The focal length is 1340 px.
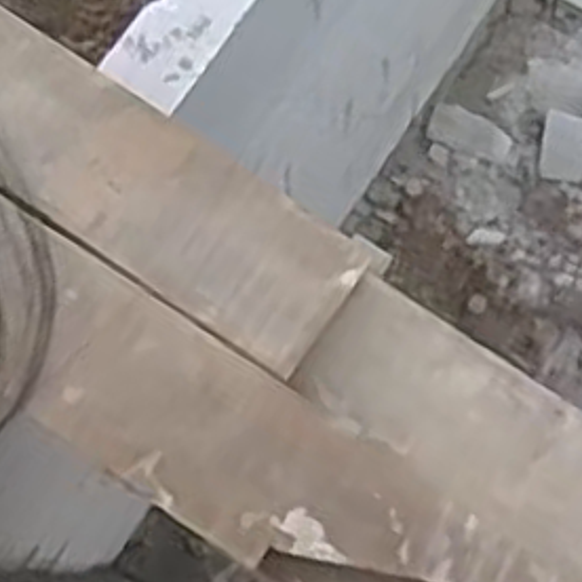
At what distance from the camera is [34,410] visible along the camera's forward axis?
1214mm

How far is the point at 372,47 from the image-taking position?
253.1 cm

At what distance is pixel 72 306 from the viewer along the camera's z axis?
1.233m

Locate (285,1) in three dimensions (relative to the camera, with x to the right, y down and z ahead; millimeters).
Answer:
(-10, -540, 2459)

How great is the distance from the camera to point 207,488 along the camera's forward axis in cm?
121.3

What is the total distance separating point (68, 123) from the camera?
1.283 metres

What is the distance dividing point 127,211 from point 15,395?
0.197 metres

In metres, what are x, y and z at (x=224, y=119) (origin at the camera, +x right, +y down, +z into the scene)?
(-0.129, -0.332, 2.573)

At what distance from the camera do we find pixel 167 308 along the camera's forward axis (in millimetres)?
1246

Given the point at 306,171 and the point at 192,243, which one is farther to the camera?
the point at 306,171

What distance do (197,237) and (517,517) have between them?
39.5 centimetres

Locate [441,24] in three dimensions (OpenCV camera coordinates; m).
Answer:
(0.302, -0.533, 2.639)

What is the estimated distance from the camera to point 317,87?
8.393 feet

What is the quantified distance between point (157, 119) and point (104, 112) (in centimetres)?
5.3

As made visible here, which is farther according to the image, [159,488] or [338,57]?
[338,57]

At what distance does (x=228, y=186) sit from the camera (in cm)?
126.9

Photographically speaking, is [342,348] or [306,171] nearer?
[342,348]

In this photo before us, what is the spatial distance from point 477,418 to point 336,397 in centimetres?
13.8

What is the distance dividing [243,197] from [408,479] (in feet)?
0.992

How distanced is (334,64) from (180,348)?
140.0cm

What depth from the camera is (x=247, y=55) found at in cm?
250.6
